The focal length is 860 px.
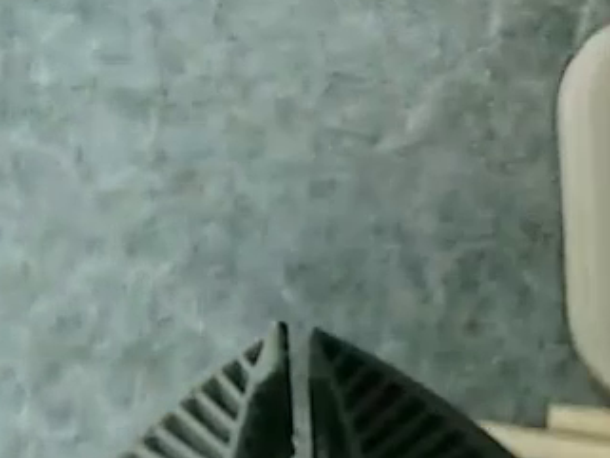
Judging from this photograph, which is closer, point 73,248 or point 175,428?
point 175,428

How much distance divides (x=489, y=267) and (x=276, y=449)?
6.1cm

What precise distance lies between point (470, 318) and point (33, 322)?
80 mm

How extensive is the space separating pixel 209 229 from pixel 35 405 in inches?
1.74

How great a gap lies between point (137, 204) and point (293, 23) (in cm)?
4.6

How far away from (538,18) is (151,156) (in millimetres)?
81

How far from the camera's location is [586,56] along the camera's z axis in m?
0.166

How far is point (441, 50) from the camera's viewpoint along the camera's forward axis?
0.169 meters

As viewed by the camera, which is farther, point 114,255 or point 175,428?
point 114,255

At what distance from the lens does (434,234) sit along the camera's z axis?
160mm

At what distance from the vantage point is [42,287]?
163 mm

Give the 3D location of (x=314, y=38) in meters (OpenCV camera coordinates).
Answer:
(0.002, -0.037, 0.168)

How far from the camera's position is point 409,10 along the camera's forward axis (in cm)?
17.1

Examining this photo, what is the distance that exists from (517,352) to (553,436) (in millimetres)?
17

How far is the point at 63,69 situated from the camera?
0.169m

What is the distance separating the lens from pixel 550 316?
0.513ft

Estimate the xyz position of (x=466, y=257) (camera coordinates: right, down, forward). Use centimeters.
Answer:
(3.0, 0.5, 15.9)

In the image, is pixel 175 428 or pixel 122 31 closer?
pixel 175 428

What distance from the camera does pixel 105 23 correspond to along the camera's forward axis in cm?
17.0

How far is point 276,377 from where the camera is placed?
120 mm

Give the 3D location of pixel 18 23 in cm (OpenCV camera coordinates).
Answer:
(-5.4, -3.9, 17.1)
